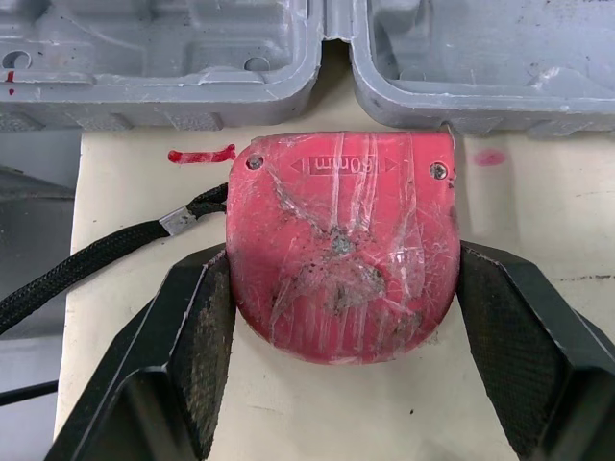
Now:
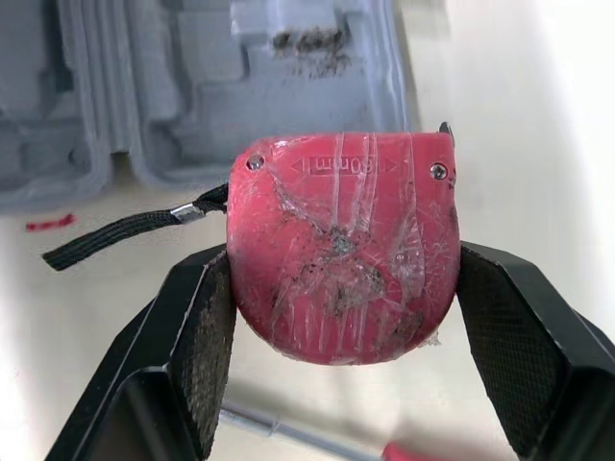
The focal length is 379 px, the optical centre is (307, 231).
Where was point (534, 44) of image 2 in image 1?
out of view
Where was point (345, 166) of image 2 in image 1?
moved
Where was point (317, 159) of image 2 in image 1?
moved
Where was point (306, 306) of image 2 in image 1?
moved
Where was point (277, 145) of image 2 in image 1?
moved
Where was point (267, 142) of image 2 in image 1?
moved
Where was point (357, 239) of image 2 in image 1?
moved
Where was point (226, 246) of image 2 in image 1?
on the gripper
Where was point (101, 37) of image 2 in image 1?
out of view
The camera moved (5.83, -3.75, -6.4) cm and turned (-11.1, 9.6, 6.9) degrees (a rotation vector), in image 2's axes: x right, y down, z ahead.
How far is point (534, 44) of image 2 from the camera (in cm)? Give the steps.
Match in image 1: out of view, so can't triangulate
Depth by eye ≈ 19.2 cm
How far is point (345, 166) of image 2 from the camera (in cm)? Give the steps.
Match in image 1: it moved, so can't triangulate
Depth by eye ≈ 8.7 cm
